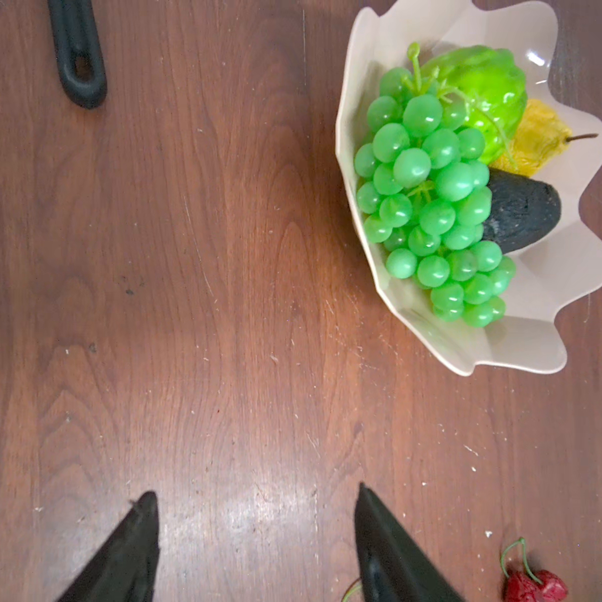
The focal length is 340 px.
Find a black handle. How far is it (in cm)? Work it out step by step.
Pixel: (82, 67)
Edge pixels: (56, 56), (100, 49)
Span in the image = √((100 - 56)² + (56 - 49)²) = 45 px
Real span ≈ 2.2 cm
Depth = focal length · real span / span in the image = 340 · 2.2 / 45 = 16.6 cm
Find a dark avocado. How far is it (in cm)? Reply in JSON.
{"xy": [526, 203], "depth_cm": 23.0}
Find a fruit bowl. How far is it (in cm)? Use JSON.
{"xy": [566, 264], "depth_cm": 26.4}
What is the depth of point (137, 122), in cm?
19.7
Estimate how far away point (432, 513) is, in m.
0.27
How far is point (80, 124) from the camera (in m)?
0.19
